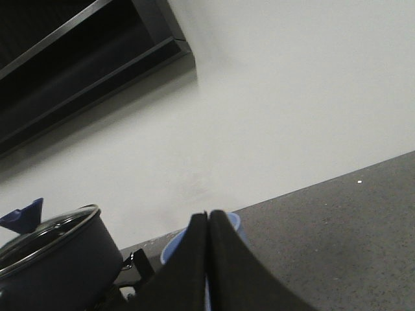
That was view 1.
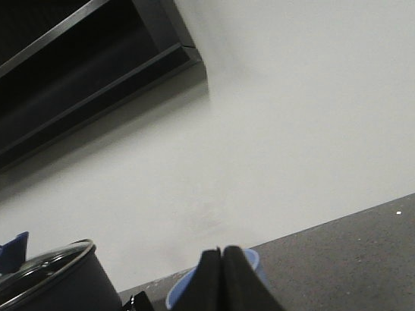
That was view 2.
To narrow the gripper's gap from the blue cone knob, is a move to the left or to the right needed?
left

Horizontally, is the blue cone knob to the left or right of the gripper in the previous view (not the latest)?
left

